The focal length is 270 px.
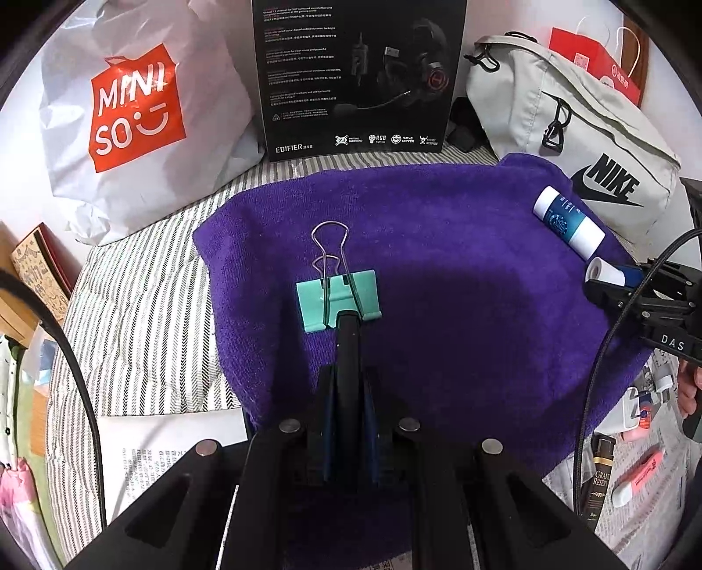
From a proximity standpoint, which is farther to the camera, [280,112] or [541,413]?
[280,112]

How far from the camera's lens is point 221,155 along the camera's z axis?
20.2 cm

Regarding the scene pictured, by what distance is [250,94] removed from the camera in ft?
0.634

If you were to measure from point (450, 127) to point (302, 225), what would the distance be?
0.317 meters

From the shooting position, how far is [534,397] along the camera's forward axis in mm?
117

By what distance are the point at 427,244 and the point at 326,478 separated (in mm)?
160

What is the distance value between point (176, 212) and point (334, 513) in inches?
10.82

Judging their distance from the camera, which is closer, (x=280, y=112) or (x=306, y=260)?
(x=306, y=260)

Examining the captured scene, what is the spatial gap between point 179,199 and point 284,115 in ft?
0.428

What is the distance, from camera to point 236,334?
0.106 metres

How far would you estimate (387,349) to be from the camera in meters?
0.135

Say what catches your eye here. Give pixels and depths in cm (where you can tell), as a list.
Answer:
- mint-green binder clip [335, 302]: 13.6 cm
- black Edifier headset box [360, 74]: 19.0 cm
- Miniso shopping bag [131, 109]
- striped bedsheet [145, 307]: 15.6 cm

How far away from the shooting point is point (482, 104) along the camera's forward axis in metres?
0.243

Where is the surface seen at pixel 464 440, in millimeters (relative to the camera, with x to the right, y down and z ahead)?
(56, 65, 108)

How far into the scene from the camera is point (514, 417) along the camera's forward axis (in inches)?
4.42

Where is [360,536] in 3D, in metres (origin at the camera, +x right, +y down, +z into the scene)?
(0.006, 0.100, 0.085)

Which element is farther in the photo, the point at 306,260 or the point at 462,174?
the point at 462,174

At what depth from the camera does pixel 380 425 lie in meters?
0.076
